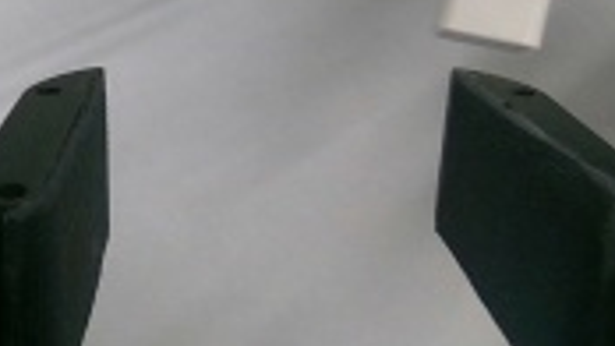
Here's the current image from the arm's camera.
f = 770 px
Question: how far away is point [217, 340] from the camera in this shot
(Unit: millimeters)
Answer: Point [217, 340] sits about 161 millimetres away.

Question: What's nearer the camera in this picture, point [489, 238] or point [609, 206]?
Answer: Point [609, 206] is closer to the camera.

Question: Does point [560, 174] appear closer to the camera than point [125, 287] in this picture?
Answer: Yes.

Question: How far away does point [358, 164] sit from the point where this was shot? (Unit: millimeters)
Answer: Maybe 202 millimetres.

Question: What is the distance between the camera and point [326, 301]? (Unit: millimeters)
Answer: Estimated at 176 millimetres.

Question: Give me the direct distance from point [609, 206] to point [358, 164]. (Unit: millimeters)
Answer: Roughly 126 millimetres in a straight line.

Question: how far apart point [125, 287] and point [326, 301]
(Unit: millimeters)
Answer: I'd say 46 millimetres.

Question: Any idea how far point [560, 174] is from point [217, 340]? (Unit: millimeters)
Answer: roughly 96 millimetres

